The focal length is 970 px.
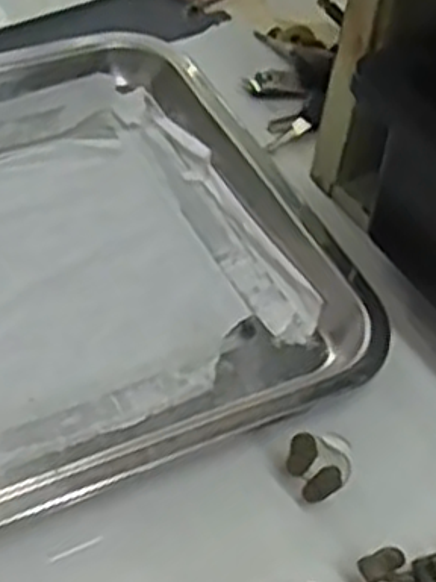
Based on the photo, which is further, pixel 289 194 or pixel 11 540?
pixel 289 194

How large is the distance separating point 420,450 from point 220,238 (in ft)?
0.48

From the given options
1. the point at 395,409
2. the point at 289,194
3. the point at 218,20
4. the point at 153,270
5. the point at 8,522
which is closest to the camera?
the point at 8,522

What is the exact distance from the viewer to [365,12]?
42.5cm

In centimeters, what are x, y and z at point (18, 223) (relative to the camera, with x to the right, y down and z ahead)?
(-9.7, -3.2, 47.3)

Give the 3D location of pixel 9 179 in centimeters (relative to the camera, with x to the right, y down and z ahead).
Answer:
(-10.6, -5.6, 49.4)

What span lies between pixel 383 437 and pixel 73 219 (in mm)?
187

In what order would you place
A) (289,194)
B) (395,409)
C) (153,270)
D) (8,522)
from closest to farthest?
(8,522) < (395,409) < (153,270) < (289,194)

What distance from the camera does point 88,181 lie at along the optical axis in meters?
0.49

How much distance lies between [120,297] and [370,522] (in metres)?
0.15

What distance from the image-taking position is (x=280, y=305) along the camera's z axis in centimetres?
44.9

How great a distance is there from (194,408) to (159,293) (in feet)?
0.22

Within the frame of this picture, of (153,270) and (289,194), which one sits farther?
(289,194)

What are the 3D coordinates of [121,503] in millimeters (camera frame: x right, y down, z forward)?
(-38, 83, 375)

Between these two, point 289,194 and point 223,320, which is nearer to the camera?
point 223,320

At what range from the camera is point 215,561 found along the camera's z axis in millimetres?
365

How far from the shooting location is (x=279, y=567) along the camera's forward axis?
365 mm

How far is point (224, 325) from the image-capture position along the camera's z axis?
0.44m

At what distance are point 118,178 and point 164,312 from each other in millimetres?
92

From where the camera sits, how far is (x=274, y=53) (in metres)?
0.60

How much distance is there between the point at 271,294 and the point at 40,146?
152 mm

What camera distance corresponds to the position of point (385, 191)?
44.3cm

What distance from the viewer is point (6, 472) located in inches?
14.98
